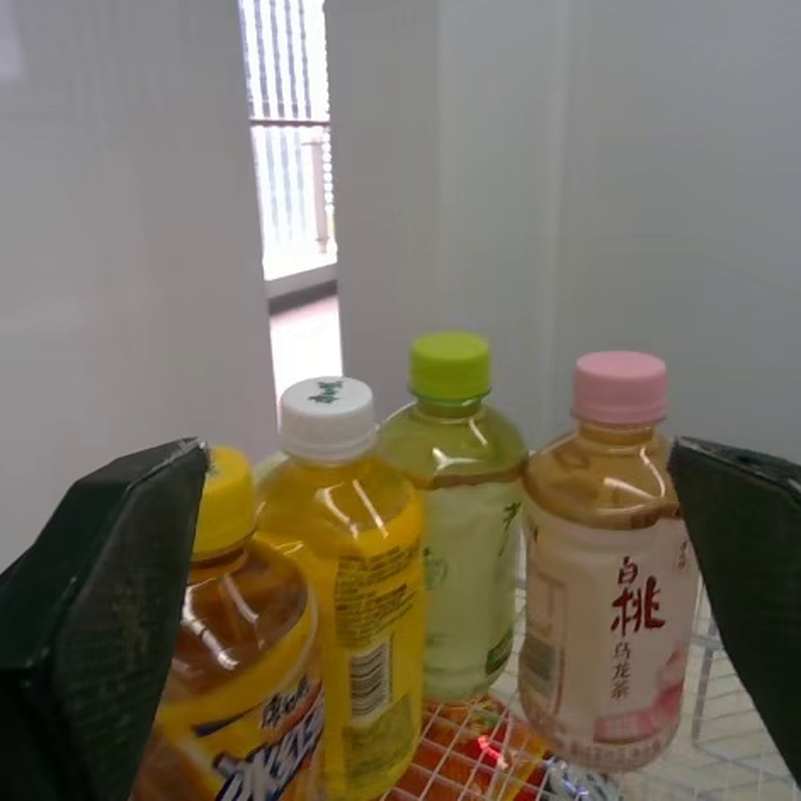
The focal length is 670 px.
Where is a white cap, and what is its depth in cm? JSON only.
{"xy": [329, 414], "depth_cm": 21.0}
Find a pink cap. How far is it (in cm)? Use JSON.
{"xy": [619, 385], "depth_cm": 22.1}
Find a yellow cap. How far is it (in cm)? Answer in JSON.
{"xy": [449, 363], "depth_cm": 24.7}
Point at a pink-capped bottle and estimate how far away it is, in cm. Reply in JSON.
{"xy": [611, 563], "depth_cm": 22.4}
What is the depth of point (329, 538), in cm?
21.4
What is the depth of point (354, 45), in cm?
80.2
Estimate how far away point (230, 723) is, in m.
0.163
